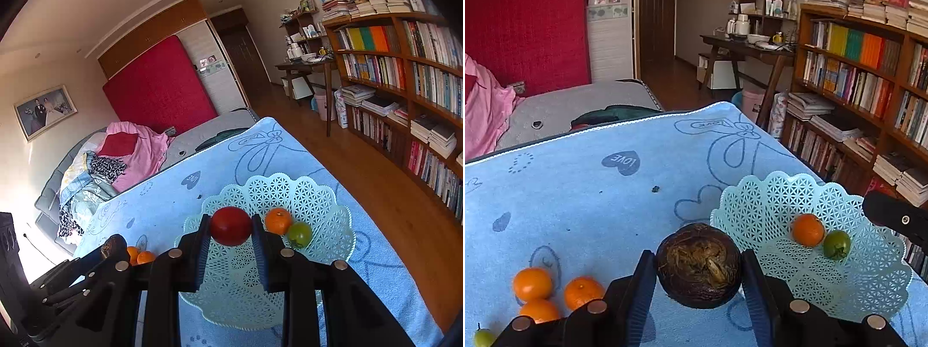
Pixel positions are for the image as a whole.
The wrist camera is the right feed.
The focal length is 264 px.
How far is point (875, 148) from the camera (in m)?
1.169
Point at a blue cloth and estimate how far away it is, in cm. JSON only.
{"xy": [572, 206], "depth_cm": 33.1}
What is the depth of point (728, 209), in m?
0.271
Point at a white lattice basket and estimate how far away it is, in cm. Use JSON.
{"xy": [760, 206], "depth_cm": 30.4}
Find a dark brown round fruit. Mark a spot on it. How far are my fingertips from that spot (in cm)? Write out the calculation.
Where the fingertips would meet: at (698, 258), depth ≈ 13.1 cm
Dark brown round fruit: at (698, 264), depth ≈ 10.8 cm
Forward = object depth − fingertip depth = 10.8 − 13.1 = -2.3 cm
Right of the fingertips ≈ 0.0 cm
Down from the fingertips ≈ -0.3 cm
Distance = √(forward² + right² + down²) = √((-2.3)² + 0.0² + (-0.3)²) = 2.3 cm
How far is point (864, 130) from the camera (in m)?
1.413
